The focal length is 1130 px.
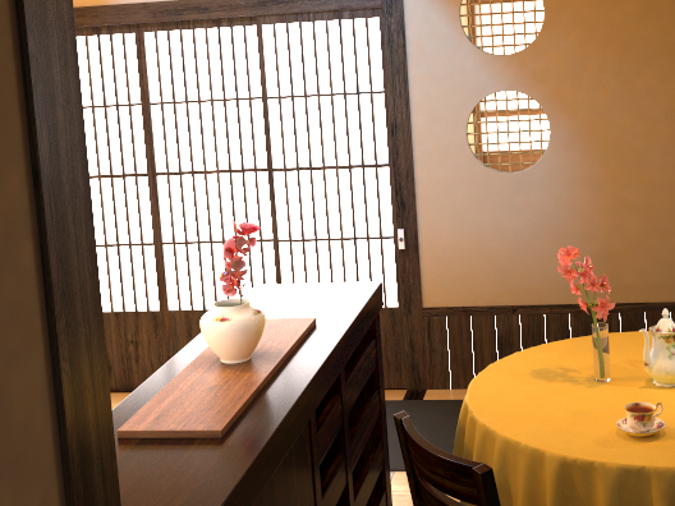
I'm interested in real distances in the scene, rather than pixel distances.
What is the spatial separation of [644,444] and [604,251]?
2505 millimetres

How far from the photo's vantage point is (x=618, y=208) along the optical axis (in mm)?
5608

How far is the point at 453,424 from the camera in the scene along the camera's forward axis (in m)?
5.48

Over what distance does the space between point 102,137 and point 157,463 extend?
235 inches

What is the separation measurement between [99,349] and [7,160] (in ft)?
1.44

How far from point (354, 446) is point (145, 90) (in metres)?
2.90

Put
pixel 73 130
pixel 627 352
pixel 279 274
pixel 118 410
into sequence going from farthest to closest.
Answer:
pixel 279 274 > pixel 627 352 > pixel 118 410 > pixel 73 130

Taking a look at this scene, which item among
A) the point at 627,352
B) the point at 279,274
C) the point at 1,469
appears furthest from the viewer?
the point at 279,274

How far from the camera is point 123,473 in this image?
265 cm

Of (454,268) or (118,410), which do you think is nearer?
(118,410)

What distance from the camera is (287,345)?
347cm

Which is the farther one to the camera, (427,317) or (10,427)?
(427,317)

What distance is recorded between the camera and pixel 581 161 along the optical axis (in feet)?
18.4

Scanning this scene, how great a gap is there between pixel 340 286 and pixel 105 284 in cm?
465

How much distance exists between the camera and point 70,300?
6.53 feet

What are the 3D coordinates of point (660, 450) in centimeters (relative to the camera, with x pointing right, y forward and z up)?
(91, 321, -55)

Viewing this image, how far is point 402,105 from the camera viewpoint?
571 centimetres

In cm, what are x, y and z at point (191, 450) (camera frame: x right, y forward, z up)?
(-34, 275, -46)

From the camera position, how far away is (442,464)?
2645 millimetres

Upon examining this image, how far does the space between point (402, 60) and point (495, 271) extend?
3.87 feet

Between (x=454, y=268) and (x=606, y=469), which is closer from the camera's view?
(x=606, y=469)

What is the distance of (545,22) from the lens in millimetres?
5485

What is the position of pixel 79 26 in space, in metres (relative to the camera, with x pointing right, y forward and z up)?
(-1.36, 5.99, 1.20)
